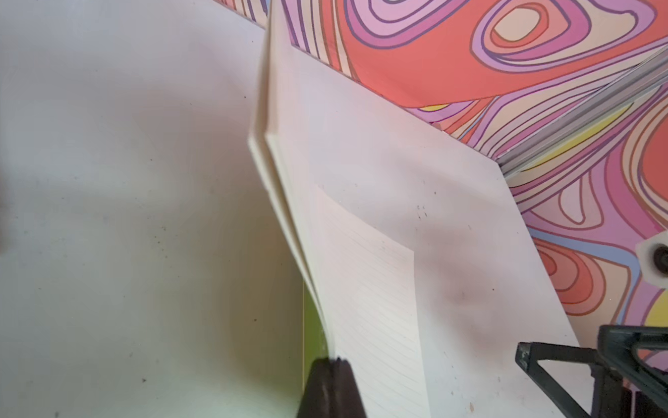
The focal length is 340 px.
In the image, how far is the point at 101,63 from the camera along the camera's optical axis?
24.0 centimetres

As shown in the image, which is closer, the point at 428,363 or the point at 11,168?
the point at 11,168

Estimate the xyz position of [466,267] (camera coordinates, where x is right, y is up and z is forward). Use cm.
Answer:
(16.2, -6.6, 42.4)

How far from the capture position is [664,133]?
0.55m

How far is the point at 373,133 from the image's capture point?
0.44m

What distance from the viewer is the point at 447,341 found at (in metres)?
0.34

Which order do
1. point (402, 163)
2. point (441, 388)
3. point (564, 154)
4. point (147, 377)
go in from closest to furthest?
point (147, 377) < point (441, 388) < point (402, 163) < point (564, 154)

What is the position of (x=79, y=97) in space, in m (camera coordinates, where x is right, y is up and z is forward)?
(-0.170, 0.070, 0.219)

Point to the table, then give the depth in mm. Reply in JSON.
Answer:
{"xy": [477, 294], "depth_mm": 412}

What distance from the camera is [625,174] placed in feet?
1.91

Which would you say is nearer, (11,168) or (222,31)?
(11,168)

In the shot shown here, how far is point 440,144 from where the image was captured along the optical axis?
55.4cm

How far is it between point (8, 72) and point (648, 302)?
0.78 metres

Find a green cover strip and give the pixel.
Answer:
[311, 335]

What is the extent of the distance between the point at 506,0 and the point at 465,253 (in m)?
0.33

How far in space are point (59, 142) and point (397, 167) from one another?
34.1 cm

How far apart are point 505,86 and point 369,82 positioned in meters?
0.24

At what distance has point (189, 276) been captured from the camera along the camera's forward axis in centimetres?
21.2

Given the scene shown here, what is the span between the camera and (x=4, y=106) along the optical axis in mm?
190
